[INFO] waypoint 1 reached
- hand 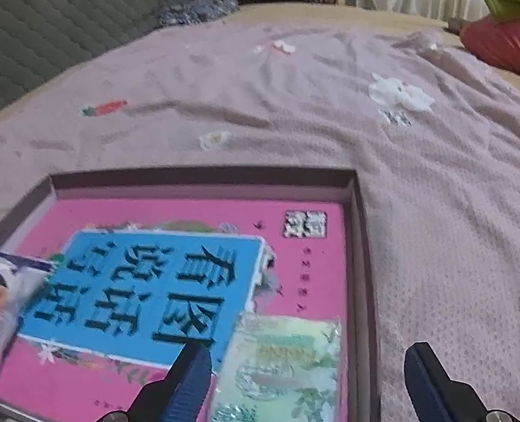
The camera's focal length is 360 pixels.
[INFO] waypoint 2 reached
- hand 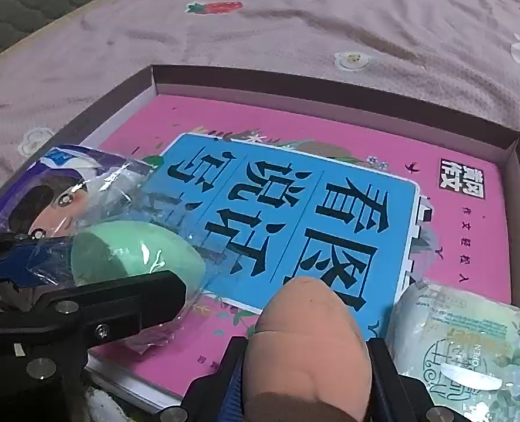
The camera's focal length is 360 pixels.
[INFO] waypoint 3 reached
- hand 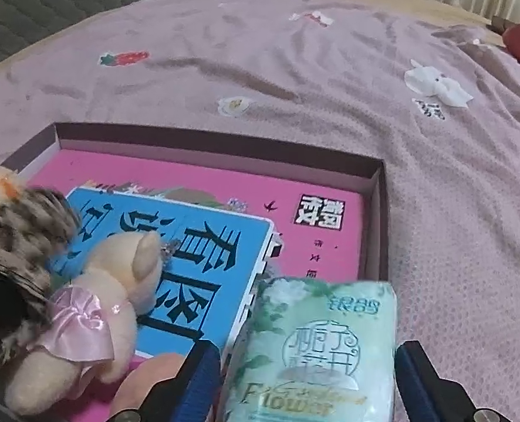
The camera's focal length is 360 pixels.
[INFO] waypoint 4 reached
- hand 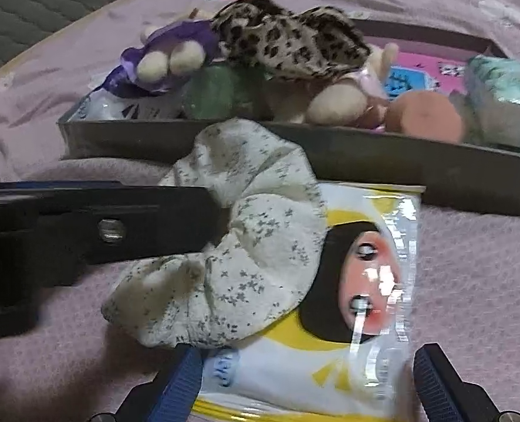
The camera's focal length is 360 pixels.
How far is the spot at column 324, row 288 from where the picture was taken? 0.126 m
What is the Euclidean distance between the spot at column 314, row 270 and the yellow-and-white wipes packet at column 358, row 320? 0.024 m
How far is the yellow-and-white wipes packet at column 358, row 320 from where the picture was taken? 0.117 m
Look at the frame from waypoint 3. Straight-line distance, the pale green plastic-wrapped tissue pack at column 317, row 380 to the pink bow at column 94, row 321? 0.085 m
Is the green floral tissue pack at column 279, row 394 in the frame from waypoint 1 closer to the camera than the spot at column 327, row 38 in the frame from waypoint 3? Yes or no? yes
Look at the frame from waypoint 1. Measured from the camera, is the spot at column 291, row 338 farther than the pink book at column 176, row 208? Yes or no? no
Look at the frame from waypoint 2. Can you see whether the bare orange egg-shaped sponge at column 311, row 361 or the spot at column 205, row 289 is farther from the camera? the spot at column 205, row 289
